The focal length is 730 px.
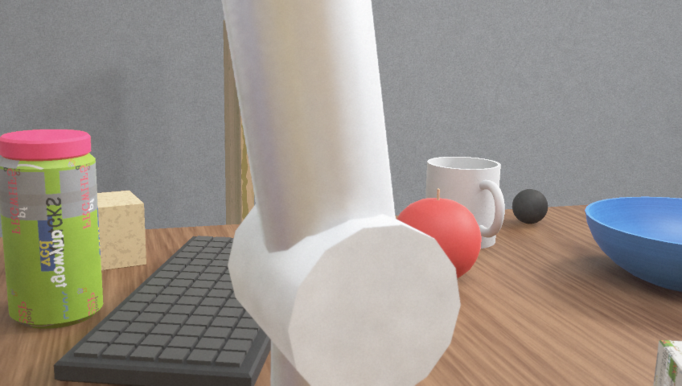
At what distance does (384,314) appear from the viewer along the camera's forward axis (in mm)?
308

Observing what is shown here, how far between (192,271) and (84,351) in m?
0.170

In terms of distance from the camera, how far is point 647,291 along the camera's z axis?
0.664 m

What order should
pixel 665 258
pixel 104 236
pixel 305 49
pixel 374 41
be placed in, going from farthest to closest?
pixel 104 236 > pixel 665 258 > pixel 374 41 > pixel 305 49

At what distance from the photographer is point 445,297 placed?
1.048ft

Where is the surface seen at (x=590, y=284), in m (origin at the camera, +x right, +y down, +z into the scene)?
(0.234, 0.086, 0.680)

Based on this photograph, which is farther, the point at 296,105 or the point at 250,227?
the point at 250,227

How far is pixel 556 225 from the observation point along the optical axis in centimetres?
88.7

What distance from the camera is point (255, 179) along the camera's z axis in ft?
1.046

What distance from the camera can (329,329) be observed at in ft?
0.978

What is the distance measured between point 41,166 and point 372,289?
325 millimetres

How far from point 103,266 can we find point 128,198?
71 mm

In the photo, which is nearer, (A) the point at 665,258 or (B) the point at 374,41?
(B) the point at 374,41

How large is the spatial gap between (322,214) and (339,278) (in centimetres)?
2.8

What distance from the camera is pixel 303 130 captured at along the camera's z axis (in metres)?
0.294

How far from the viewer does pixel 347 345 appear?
30.3cm

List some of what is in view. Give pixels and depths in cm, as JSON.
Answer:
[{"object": "jar", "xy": [50, 227], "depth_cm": 53.4}, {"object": "ball", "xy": [530, 206], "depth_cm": 87.0}, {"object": "box", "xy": [121, 230], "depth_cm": 69.0}, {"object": "keyboard", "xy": [174, 329], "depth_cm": 51.7}]

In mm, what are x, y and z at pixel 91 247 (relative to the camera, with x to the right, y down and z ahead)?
(-193, 42, 561)
